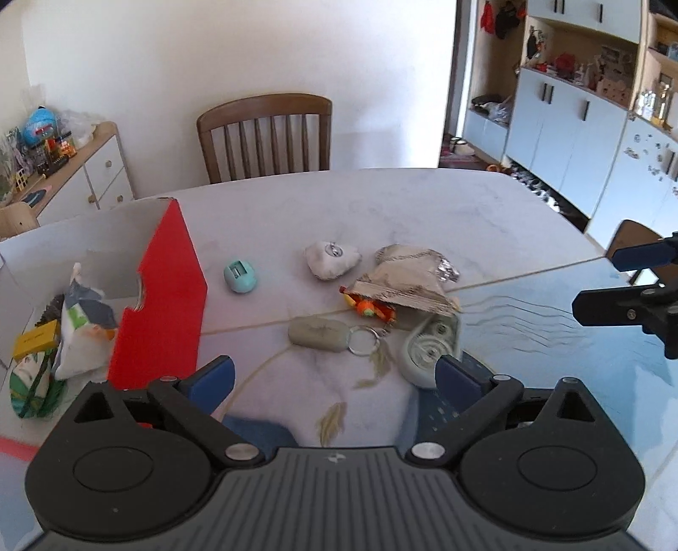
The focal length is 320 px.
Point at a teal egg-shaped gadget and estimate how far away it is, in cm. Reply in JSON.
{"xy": [240, 276], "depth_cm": 29.8}
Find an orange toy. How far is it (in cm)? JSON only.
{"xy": [369, 307], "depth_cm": 27.5}
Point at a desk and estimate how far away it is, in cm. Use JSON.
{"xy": [382, 212], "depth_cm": 41.8}
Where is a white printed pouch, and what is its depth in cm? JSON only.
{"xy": [83, 331], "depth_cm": 17.2}
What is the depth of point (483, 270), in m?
0.34
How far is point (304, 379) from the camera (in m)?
0.24
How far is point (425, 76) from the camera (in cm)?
101.2
